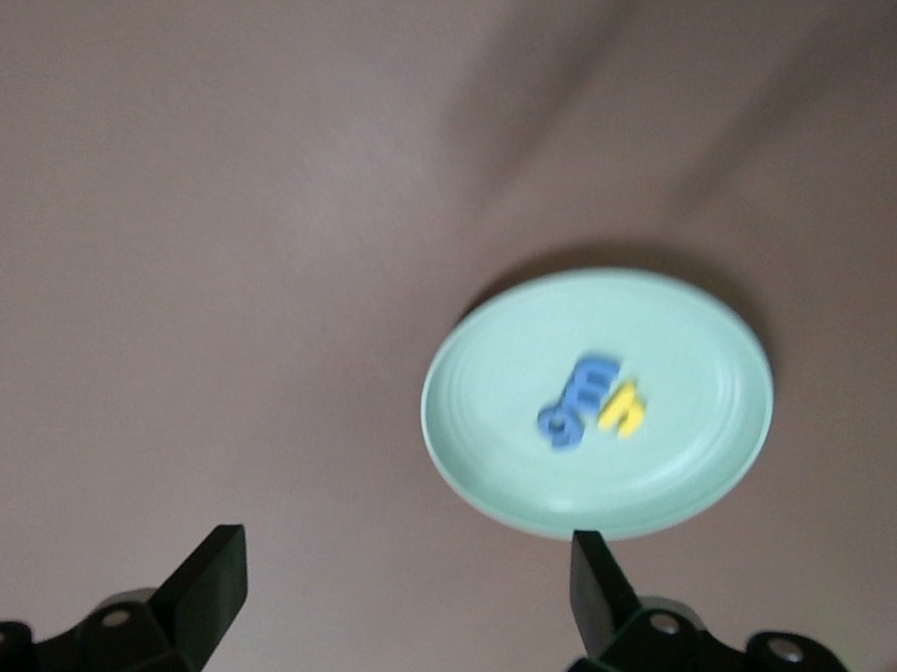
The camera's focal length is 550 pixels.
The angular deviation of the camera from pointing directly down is 33 deg.
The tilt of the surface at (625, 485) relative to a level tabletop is 16 deg.
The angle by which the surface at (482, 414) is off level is 9 deg.
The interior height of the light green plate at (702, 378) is 0.9 in.
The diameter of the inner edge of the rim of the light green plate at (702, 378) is 7.5 in.
